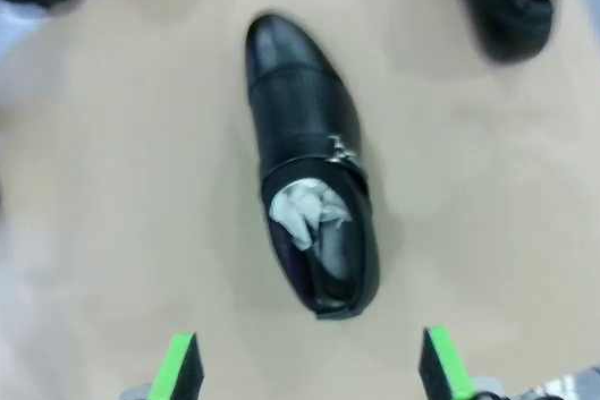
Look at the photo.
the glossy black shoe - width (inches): 3
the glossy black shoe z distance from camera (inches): 11
